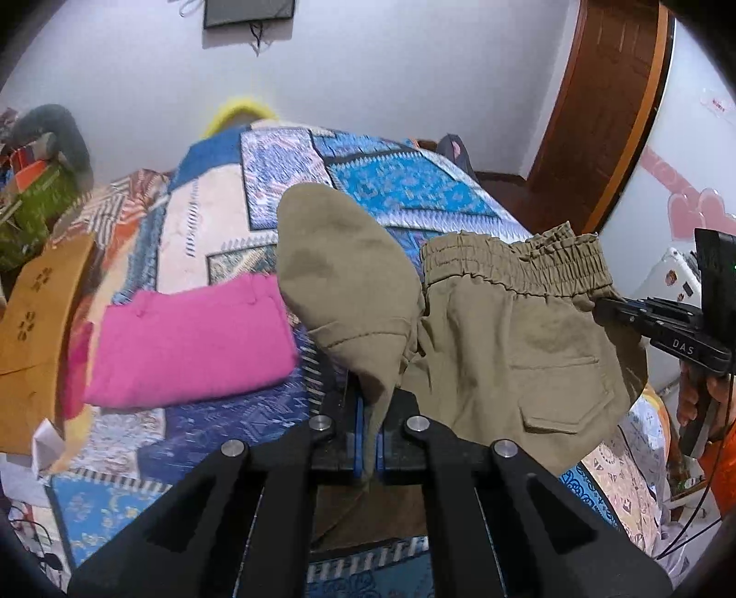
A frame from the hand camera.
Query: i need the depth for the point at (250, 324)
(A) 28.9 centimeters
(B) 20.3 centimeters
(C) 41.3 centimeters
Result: (A) 28.9 centimeters
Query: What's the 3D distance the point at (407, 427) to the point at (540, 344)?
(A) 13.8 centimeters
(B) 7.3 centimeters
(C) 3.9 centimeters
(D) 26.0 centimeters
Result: (A) 13.8 centimeters
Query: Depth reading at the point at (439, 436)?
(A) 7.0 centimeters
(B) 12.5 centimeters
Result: (A) 7.0 centimeters
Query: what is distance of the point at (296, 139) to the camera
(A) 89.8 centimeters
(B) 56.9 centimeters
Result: (B) 56.9 centimeters
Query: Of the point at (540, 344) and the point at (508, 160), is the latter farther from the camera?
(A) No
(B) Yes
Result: (B) Yes
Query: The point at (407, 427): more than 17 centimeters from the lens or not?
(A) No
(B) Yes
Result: (A) No
